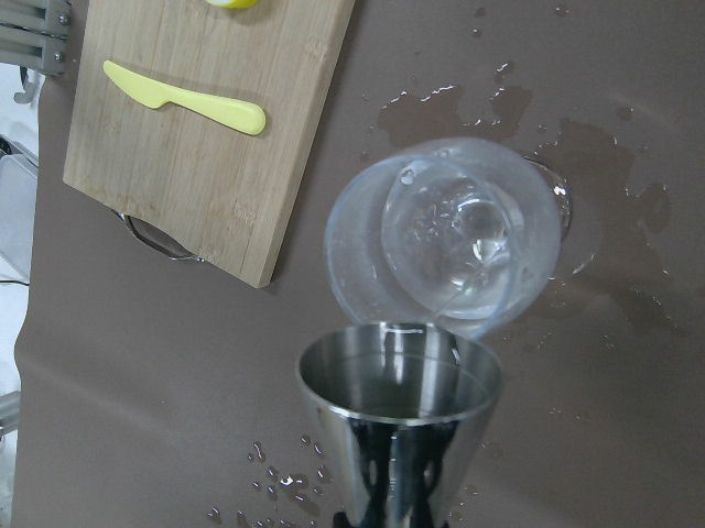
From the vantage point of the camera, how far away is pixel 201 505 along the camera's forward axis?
1.675ft

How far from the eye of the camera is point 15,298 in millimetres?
762

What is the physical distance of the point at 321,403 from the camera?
0.144 meters

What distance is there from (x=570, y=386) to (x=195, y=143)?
33.1 centimetres

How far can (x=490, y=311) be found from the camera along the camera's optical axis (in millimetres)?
173

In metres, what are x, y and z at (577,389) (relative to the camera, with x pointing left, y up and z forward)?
(-0.146, -0.080, 0.333)

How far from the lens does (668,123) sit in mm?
286

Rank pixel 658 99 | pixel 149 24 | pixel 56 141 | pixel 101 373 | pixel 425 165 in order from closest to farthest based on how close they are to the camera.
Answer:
pixel 425 165 → pixel 658 99 → pixel 149 24 → pixel 56 141 → pixel 101 373

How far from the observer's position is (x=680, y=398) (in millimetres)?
308

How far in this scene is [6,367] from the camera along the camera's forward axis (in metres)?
0.806

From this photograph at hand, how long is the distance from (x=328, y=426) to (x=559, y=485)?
0.275 m

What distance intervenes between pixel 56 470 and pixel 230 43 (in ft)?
1.770

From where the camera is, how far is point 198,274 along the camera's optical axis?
1.498 ft

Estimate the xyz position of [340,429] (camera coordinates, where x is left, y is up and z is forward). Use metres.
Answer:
(0.003, -0.044, 0.139)

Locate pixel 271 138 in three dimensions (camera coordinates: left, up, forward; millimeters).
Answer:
(61, 96, 380)

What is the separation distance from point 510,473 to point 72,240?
46.2 centimetres

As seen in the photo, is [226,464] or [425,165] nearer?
[425,165]

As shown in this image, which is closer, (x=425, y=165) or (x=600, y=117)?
(x=425, y=165)

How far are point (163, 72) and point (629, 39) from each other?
13.16 inches

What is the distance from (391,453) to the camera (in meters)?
0.133

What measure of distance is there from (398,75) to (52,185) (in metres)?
0.381

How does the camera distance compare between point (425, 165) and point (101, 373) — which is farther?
point (101, 373)

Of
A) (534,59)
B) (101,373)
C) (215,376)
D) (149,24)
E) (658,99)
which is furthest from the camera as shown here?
(101,373)
